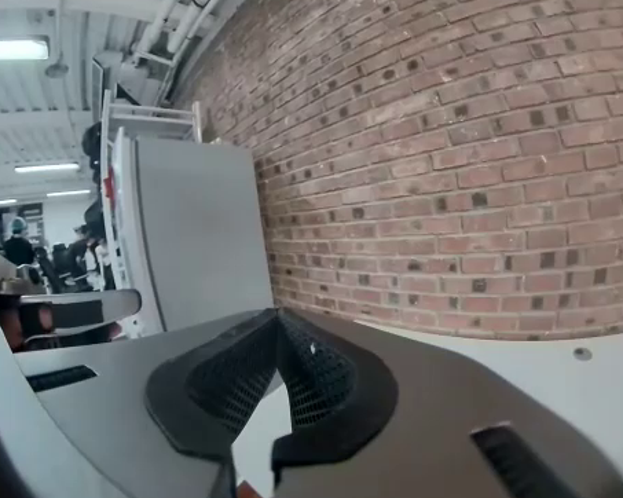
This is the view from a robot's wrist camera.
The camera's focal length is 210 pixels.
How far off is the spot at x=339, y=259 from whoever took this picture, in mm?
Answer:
about 775 mm
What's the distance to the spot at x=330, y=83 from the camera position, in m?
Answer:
about 0.591 m
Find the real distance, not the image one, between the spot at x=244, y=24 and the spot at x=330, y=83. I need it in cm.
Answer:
about 81.1 cm
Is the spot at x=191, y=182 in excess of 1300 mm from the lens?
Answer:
no
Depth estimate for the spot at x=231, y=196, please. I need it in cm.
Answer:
about 75.3 cm
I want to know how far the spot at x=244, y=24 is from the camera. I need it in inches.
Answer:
about 27.9 in
